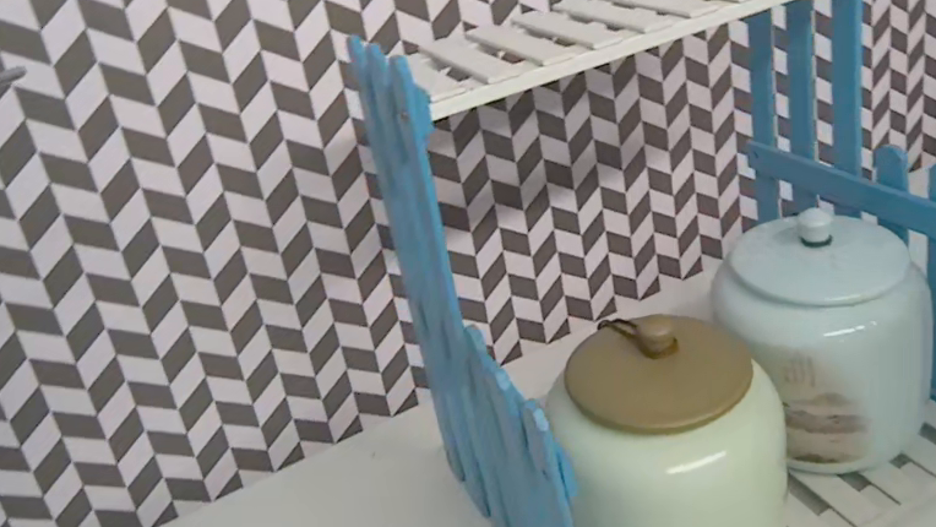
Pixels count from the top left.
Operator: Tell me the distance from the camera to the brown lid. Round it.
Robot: 43 centimeters
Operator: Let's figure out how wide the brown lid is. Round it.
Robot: 6 centimeters
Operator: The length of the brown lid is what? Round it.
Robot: 9 centimeters
